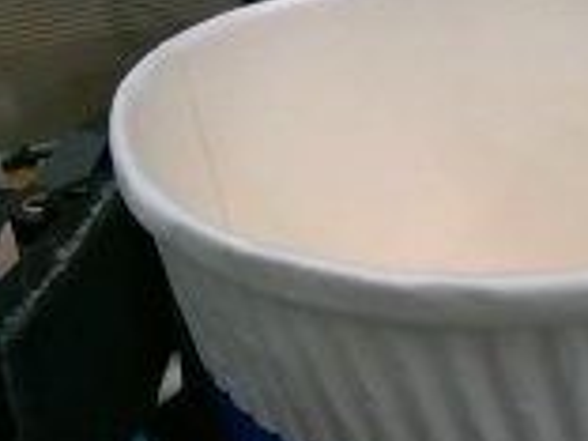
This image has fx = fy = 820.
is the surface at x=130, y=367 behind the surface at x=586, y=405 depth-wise Yes.
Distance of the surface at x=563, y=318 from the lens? Approximately 2 in.
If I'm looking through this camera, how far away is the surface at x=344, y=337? Approximately 2 in.
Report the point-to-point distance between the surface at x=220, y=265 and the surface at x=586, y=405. Approximately 1 in.
